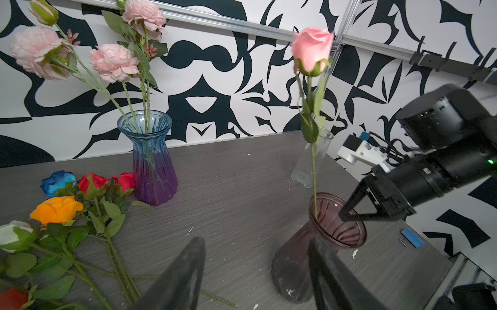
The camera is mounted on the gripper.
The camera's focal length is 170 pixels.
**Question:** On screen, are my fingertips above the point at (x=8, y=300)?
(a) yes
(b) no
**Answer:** a

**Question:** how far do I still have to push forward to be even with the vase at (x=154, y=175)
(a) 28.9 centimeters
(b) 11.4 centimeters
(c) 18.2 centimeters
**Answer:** a

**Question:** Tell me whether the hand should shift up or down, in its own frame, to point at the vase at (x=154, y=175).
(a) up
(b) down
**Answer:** b

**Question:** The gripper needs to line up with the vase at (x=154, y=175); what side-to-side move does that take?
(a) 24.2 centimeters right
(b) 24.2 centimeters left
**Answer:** b

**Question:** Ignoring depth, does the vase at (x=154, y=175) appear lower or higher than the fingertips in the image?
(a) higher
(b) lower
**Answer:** a

